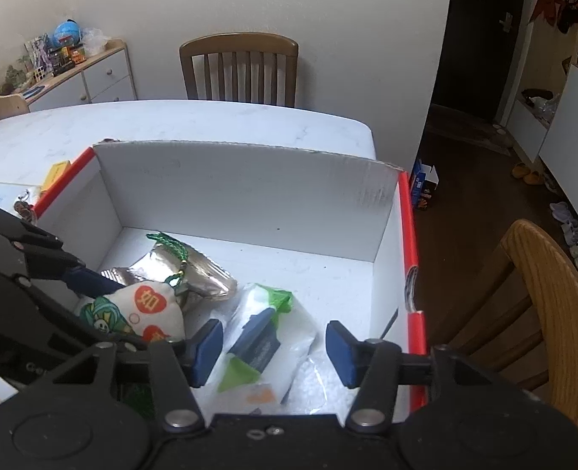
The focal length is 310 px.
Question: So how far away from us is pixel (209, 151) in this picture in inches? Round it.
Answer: 10 in

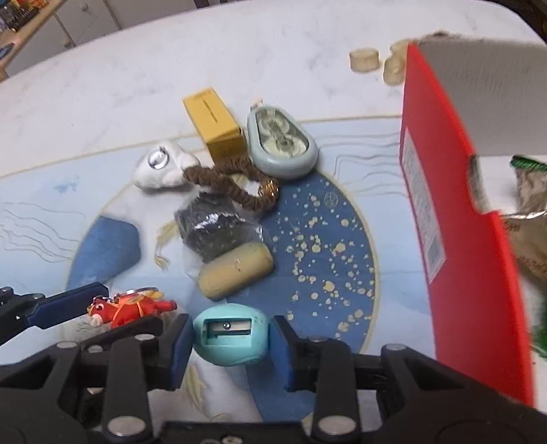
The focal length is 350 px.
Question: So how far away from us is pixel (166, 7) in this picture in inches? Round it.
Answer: 42 in

